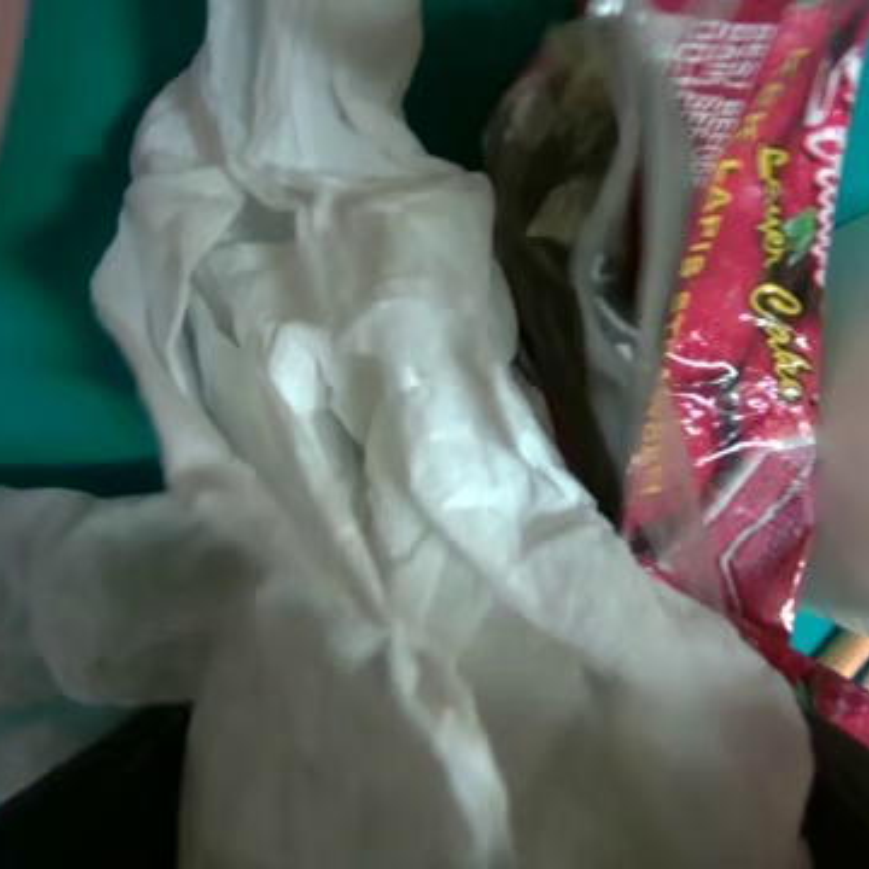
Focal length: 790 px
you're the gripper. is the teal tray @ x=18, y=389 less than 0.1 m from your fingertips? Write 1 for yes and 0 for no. 1
